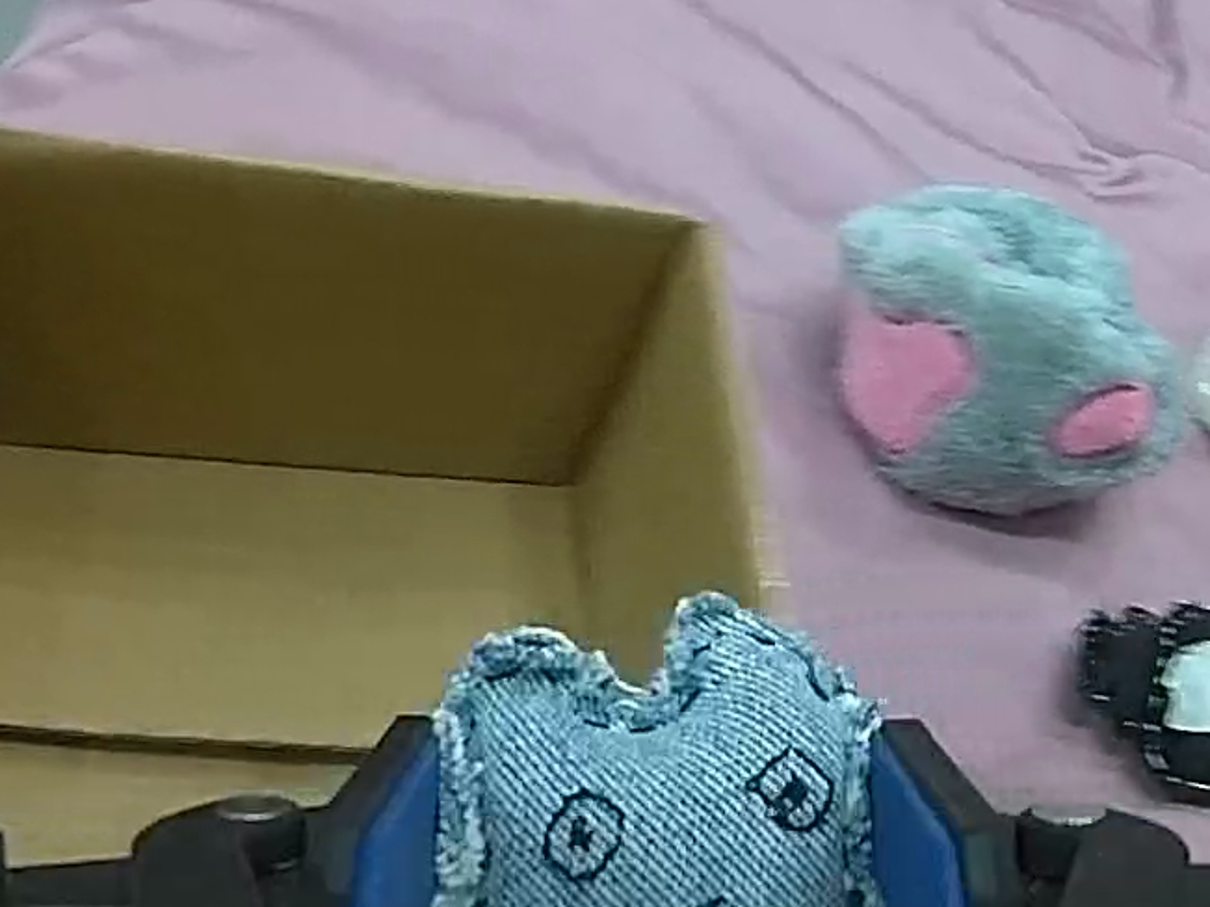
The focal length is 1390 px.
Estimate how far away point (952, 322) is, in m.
0.335
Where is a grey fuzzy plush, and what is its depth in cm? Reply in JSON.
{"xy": [1006, 354], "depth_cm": 32.8}
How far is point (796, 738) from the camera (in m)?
0.141
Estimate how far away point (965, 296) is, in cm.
33.3
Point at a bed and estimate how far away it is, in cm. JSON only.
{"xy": [495, 0], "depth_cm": 44.1}
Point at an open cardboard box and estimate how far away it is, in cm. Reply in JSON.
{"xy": [272, 372], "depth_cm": 28.2}
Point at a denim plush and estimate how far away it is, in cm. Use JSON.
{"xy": [653, 828], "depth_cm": 13.6}
